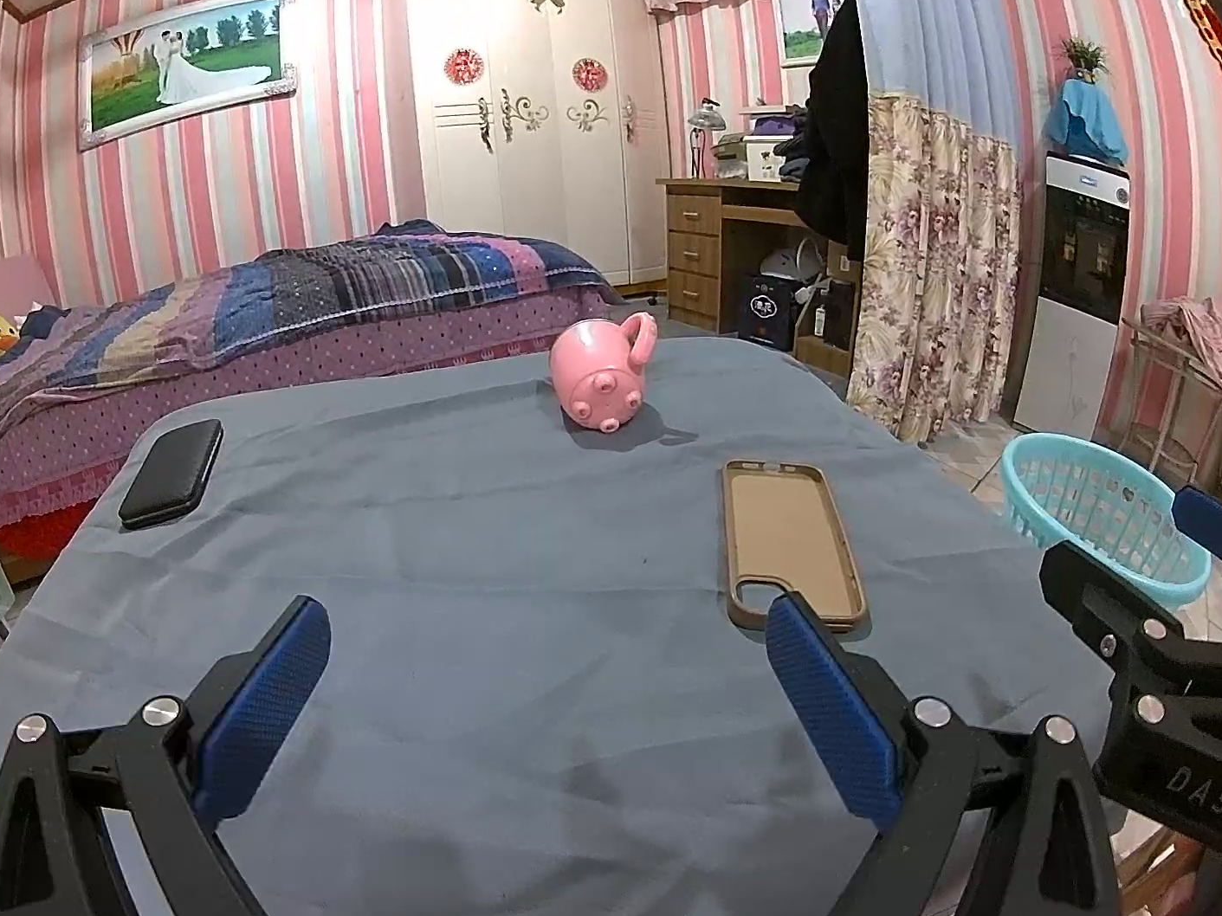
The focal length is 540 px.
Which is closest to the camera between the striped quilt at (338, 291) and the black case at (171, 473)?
The black case.
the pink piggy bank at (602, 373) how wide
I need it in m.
0.079 meters.
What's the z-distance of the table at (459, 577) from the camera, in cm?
28.7 centimeters.
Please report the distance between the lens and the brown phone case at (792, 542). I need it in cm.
28.8 centimeters.
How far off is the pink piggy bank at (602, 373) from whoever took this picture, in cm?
40.7 centimeters.
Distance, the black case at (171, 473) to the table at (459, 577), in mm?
301 millimeters.
